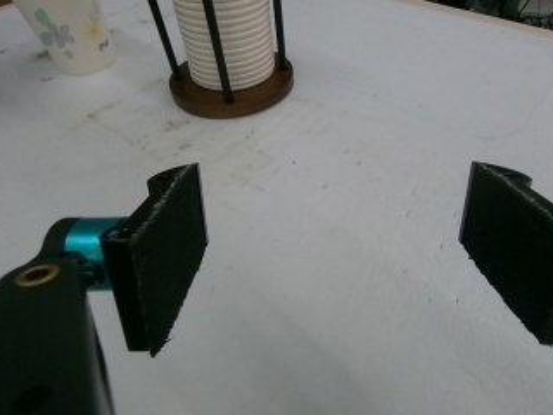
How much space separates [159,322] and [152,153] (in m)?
0.21

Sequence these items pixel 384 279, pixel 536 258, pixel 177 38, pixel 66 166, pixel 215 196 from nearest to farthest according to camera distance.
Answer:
pixel 536 258 → pixel 384 279 → pixel 215 196 → pixel 66 166 → pixel 177 38

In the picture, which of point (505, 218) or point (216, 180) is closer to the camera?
point (505, 218)

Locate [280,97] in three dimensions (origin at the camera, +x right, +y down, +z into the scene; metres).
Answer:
(0.004, -0.090, 0.308)

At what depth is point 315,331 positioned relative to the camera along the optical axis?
17.6 cm

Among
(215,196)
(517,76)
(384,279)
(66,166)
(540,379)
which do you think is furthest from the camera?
(517,76)

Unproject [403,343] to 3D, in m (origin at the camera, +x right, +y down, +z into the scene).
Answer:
(0.058, 0.062, 0.168)

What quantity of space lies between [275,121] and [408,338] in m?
0.19

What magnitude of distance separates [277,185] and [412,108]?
0.13 m

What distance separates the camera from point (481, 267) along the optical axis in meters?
0.10

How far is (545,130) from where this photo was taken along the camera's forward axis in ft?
0.85

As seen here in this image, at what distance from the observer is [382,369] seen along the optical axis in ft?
0.53

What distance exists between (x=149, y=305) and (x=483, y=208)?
0.09 m

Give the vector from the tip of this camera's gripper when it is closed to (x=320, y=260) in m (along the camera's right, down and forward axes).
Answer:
(0.007, 0.022, 0.092)

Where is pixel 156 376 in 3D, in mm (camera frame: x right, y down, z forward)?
(-53, 75, 170)

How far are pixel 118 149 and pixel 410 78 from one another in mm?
246

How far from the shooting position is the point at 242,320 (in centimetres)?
18.4

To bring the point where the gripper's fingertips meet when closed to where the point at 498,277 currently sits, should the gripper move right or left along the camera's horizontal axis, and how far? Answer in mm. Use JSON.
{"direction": "right", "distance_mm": 39}

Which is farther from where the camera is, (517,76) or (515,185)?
(517,76)

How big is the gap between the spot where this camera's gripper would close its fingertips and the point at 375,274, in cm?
9.4

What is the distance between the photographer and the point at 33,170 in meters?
0.28

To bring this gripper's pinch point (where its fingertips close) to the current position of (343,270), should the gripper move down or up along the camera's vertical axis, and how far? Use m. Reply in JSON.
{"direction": "down", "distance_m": 0.027}

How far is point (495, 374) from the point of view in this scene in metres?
0.15

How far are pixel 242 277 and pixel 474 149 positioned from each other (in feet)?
0.59

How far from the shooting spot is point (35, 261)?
75 millimetres

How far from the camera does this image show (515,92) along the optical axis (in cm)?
29.4

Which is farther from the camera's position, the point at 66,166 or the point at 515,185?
the point at 66,166
